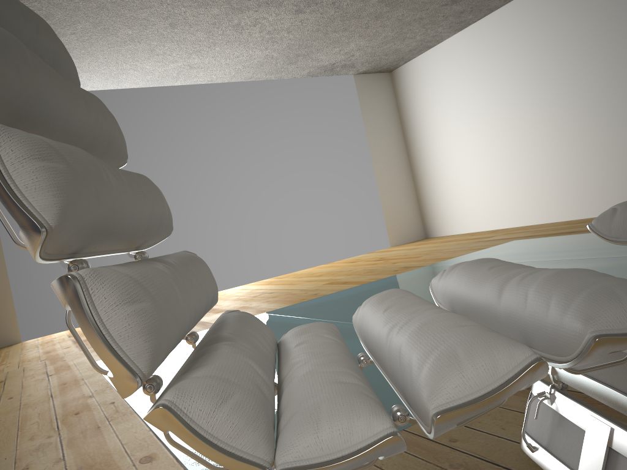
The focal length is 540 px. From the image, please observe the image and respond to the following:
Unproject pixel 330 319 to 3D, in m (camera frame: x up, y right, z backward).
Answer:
(-0.54, 0.09, -2.94)

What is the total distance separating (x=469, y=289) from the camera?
2.80 ft

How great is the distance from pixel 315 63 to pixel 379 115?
4.79 ft

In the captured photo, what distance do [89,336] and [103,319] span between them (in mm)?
20

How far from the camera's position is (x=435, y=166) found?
739 centimetres

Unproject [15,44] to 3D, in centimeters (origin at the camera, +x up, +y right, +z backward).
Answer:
(19, -33, -60)

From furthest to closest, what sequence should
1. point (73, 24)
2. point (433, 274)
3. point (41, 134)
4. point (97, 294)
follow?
point (73, 24)
point (433, 274)
point (41, 134)
point (97, 294)

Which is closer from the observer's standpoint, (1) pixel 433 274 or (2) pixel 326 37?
(1) pixel 433 274

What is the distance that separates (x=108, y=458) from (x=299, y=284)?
3673mm

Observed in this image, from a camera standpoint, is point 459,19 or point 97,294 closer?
point 97,294

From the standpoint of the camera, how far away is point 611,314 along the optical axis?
53cm

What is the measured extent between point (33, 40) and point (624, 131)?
17.9ft

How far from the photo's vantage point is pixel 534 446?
0.96 meters

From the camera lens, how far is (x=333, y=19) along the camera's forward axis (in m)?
5.32

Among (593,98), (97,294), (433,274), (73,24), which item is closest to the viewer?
(97,294)

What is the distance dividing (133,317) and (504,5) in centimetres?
641

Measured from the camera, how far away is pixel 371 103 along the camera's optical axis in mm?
7618

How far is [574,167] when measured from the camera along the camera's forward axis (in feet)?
18.4

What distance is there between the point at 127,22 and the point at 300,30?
1739 millimetres

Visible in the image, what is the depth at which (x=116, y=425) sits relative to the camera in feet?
5.96

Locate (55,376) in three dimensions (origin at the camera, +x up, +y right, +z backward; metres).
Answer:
(-0.87, -1.43, -3.00)

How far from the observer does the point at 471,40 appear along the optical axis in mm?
6466
